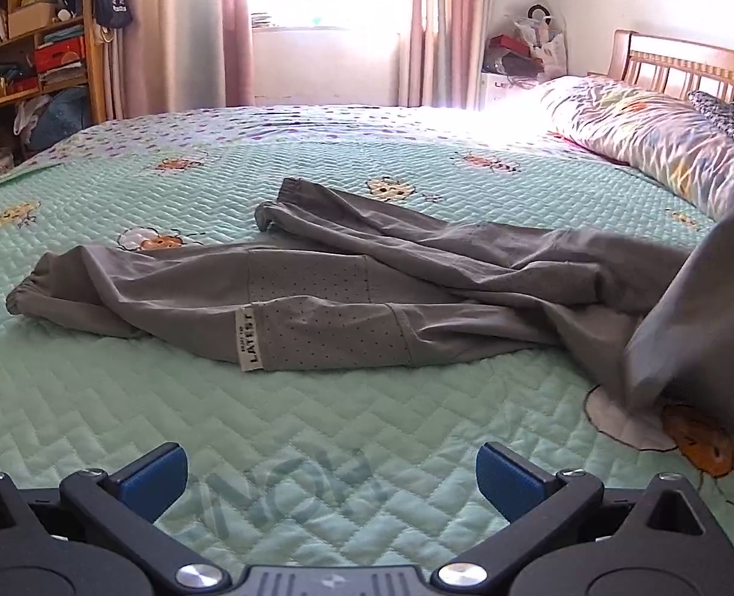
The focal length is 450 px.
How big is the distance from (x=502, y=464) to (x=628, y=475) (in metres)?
0.147

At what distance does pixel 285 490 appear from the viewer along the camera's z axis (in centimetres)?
19.4

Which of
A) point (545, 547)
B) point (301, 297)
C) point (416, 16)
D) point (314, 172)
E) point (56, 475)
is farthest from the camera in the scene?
point (416, 16)

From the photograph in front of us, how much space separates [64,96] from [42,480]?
229.9cm

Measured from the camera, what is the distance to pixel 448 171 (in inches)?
28.73

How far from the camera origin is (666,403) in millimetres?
256

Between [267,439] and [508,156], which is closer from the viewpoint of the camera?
[267,439]

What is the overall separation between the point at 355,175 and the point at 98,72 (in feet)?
6.275

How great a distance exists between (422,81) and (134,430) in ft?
8.192

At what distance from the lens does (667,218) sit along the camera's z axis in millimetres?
663

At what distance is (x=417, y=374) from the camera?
0.271 metres

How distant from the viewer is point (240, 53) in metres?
2.042

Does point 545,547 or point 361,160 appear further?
point 361,160

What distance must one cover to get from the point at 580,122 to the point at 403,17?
1462 mm

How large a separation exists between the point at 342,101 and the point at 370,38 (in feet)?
1.380

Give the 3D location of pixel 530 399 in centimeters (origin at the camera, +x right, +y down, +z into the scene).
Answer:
(10.0, 5.9, 25.4)

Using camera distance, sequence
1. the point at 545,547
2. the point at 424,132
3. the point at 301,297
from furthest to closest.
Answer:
the point at 424,132
the point at 301,297
the point at 545,547

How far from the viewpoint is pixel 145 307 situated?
272 mm

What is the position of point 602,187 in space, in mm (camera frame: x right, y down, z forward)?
(458, -222, 766)

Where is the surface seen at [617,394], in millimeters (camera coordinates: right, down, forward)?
(165, 59, 256)

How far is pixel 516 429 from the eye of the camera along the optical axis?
234 millimetres

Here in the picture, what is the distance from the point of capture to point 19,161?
1.704 metres

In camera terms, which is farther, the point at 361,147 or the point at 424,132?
the point at 424,132
